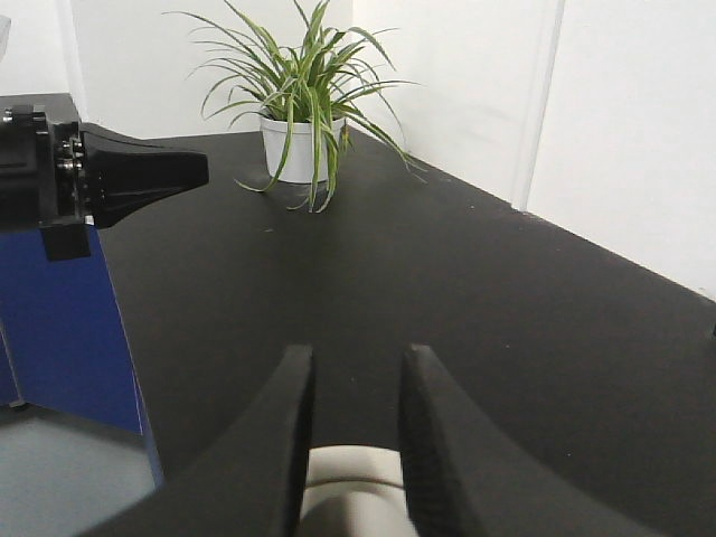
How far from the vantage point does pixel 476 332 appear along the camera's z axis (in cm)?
68.0

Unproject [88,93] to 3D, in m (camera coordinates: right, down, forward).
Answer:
(-0.616, -0.362, 1.284)

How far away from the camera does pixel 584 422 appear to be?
549 millimetres

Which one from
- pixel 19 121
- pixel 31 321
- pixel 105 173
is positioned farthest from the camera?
pixel 31 321

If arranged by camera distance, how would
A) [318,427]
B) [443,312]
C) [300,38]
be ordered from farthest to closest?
[300,38] → [443,312] → [318,427]

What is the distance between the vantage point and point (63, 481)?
4.459 feet

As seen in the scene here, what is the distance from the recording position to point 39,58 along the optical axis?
180.9 cm

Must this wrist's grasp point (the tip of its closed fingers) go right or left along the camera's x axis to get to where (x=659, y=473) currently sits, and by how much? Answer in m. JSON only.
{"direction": "right", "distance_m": 0.269}

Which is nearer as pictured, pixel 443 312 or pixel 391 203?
pixel 443 312

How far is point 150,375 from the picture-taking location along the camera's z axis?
0.581 m

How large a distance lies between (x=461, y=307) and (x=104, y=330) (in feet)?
2.962

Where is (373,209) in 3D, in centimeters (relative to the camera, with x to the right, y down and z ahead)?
(3.1, -7.6, 103.6)

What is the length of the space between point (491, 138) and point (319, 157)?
0.368m

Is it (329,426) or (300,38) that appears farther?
(300,38)

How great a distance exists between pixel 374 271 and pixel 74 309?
819 mm

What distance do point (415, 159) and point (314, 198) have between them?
380mm

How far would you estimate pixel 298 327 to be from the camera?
0.671 meters

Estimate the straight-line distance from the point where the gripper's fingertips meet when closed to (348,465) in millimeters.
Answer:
132

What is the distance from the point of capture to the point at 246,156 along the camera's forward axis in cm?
130.0

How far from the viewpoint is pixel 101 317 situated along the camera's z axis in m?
1.256

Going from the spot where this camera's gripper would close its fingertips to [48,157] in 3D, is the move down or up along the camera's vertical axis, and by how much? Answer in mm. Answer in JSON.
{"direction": "up", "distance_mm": 79}

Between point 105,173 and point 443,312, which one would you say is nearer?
point 105,173

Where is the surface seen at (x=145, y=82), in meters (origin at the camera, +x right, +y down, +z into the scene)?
(-0.501, -0.401, 1.326)

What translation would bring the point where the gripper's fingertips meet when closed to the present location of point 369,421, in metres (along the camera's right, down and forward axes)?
(0.013, 0.135, 0.413)

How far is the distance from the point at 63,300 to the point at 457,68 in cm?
101.7

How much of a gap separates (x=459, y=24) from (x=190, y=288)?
782 mm

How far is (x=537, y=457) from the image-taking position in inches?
19.87
